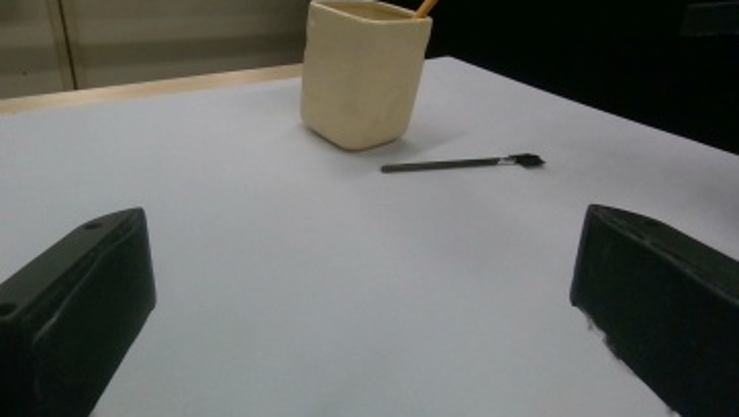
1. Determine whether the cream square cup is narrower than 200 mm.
Yep.
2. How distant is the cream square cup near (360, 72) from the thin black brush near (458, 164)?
About 119 mm.
